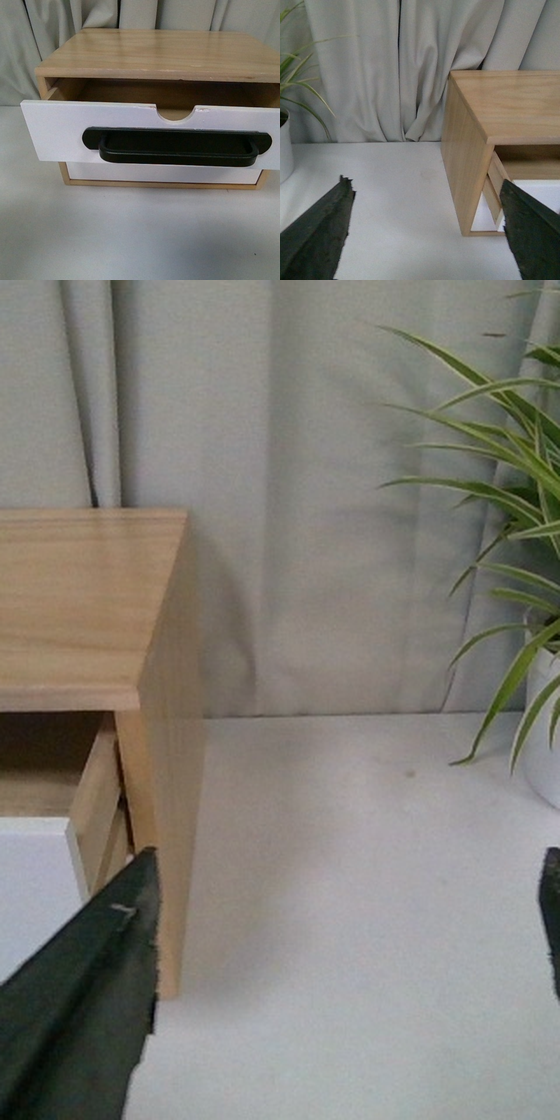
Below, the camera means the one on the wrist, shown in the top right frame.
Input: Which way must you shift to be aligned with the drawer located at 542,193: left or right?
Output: right
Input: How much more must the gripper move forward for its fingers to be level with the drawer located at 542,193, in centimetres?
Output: roughly 10.4 cm
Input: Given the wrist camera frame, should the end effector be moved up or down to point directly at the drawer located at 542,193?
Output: down
